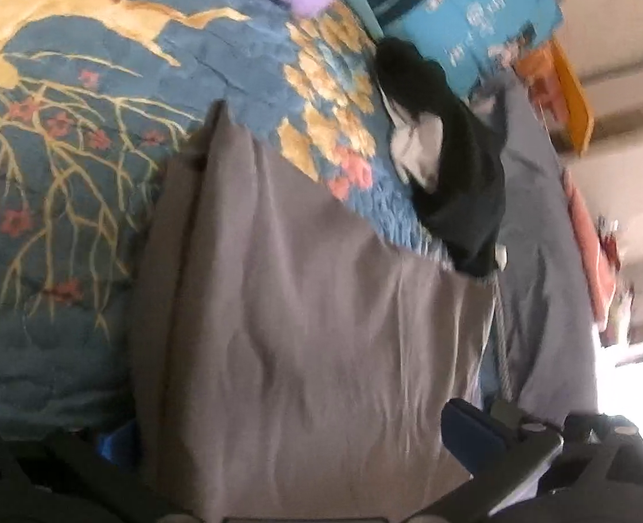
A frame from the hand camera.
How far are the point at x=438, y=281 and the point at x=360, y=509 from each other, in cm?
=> 17.7 centimeters
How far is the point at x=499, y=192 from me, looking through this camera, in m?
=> 0.461 meters
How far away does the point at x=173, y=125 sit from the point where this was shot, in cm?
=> 18.7 centimeters
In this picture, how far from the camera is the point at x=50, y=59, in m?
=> 0.139 meters
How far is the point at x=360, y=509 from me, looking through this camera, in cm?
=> 18.8 centimeters
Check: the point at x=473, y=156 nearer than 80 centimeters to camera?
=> yes
